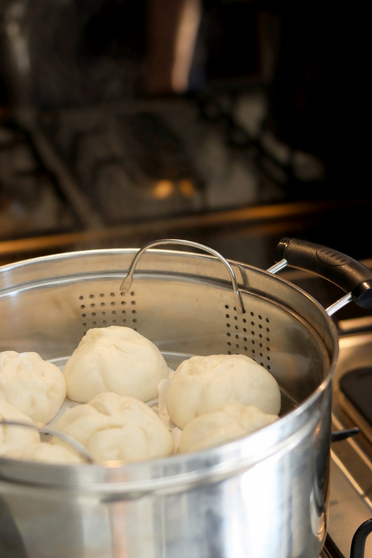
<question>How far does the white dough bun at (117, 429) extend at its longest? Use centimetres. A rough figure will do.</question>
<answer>8 cm.</answer>
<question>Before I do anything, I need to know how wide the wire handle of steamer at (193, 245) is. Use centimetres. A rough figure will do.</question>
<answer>9 cm.</answer>
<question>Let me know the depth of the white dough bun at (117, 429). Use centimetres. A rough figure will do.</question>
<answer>62 cm.</answer>
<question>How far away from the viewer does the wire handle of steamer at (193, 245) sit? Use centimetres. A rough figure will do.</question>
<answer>70 cm.</answer>
